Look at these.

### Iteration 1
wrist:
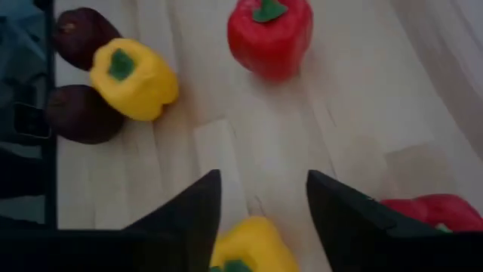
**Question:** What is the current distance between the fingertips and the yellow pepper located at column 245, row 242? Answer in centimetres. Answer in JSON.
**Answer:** {"result_cm": 9.2}


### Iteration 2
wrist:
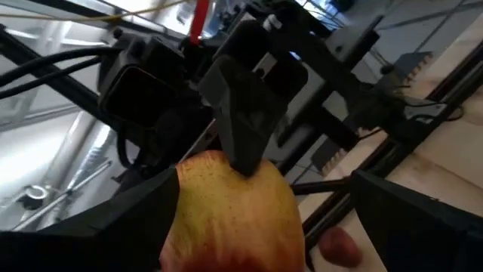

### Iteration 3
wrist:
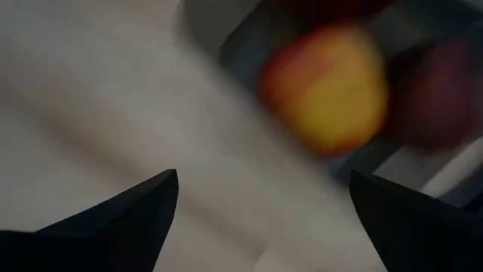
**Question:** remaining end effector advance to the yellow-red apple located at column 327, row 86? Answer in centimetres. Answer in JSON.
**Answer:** {"result_cm": 5.5}

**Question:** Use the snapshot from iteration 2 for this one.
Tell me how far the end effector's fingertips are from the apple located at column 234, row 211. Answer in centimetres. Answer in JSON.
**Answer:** {"result_cm": 2.0}

